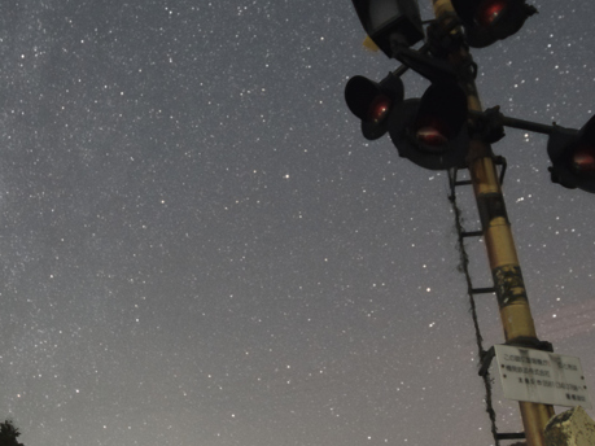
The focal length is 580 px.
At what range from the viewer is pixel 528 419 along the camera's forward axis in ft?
13.1

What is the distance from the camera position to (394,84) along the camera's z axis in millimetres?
5047

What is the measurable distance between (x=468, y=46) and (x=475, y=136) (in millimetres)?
882

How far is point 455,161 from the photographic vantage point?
475 centimetres

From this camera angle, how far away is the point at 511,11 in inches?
197

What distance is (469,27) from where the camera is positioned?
516 centimetres

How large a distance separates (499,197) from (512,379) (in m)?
1.51

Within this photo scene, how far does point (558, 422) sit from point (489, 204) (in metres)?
2.39

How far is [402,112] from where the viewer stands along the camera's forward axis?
466 centimetres

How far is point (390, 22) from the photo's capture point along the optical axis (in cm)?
448

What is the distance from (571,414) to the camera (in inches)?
101

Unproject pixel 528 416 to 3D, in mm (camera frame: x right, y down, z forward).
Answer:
(1499, 1290, 4007)

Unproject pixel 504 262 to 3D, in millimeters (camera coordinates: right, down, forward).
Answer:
(1494, 298, 4498)

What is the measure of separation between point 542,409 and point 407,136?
2165 mm

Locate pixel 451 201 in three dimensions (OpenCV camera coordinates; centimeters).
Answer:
(145, -20, 589)

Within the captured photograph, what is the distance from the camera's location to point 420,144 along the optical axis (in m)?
4.69
